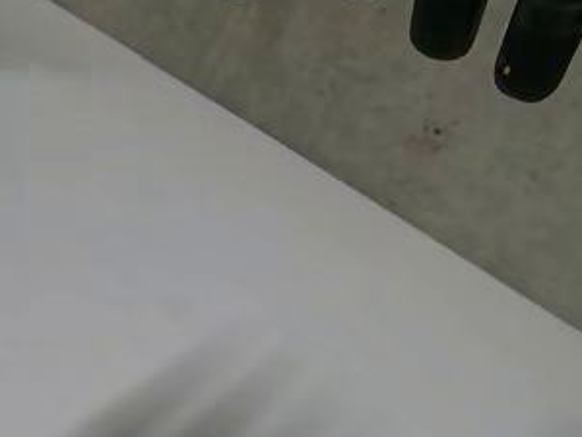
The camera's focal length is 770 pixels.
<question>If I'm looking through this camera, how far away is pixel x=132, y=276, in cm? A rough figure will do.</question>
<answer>Roughly 36 centimeters from the viewpoint.</answer>
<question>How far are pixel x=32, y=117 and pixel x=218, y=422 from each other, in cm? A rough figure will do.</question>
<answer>Looks like 26 centimeters.</answer>
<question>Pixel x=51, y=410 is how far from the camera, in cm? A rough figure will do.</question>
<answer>The depth is 25 centimeters.</answer>
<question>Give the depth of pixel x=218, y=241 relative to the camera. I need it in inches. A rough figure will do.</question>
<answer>Approximately 17 inches.</answer>
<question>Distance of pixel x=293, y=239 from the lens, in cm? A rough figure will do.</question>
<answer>Approximately 50 centimeters.</answer>
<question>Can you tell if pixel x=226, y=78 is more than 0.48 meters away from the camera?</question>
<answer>yes</answer>
